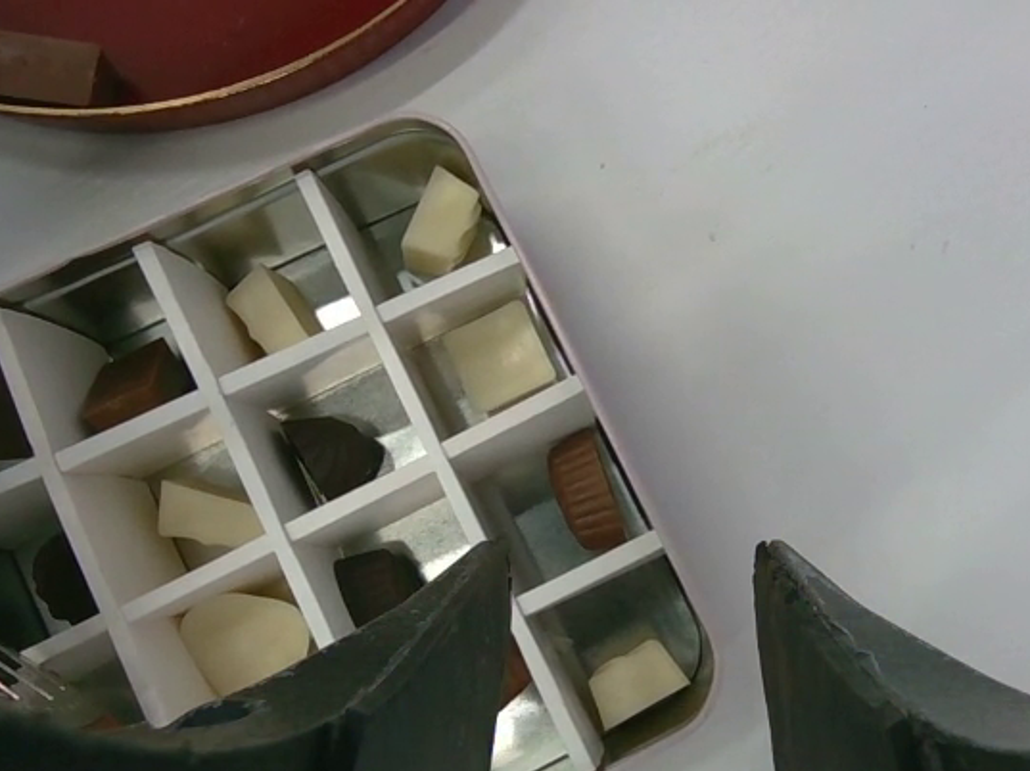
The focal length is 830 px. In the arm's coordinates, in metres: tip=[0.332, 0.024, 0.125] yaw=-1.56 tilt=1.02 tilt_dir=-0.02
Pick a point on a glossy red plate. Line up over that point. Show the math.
Glossy red plate: pixel (215, 58)
Where the gripper would land: (615, 561)
Error right in the image ≈ -0.134 m
Error up in the image ≈ 0.167 m
Image right, in the arm's axes = (cos(yaw), sin(yaw)) = (cos(-1.56), sin(-1.56)) = (0.011, -1.000)
Image up, in the arm's axes = (-sin(yaw), cos(yaw)) = (1.000, 0.011)
Move = error right * image right + error up * image up = -0.134 * (0.011, -1.000) + 0.167 * (1.000, 0.011) = (0.166, 0.136) m
Goal = tip + move = (0.332, 0.024) + (0.166, 0.136) = (0.498, 0.160) m
Length of the move = sqrt(0.166^2 + 0.136^2) = 0.215 m
Lined up before the move (within 0.02 m)? 0.215 >= 0.02, so no
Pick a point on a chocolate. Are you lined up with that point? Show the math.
Chocolate: pixel (142, 382)
Where the gripper would land: (615, 561)
Error right in the image ≈ -0.131 m
Error up in the image ≈ 0.048 m
Image right, in the arm's axes = (cos(yaw), sin(yaw)) = (cos(-1.56), sin(-1.56)) = (0.011, -1.000)
Image up, in the arm's axes = (-sin(yaw), cos(yaw)) = (1.000, 0.011)
Move = error right * image right + error up * image up = -0.131 * (0.011, -1.000) + 0.048 * (1.000, 0.011) = (0.047, 0.132) m
Goal = tip + move = (0.332, 0.024) + (0.047, 0.132) = (0.379, 0.156) m
Length of the move = sqrt(0.047^2 + 0.132^2) = 0.140 m
Lined up (within 0.02 m)? 0.140 >= 0.02, so no
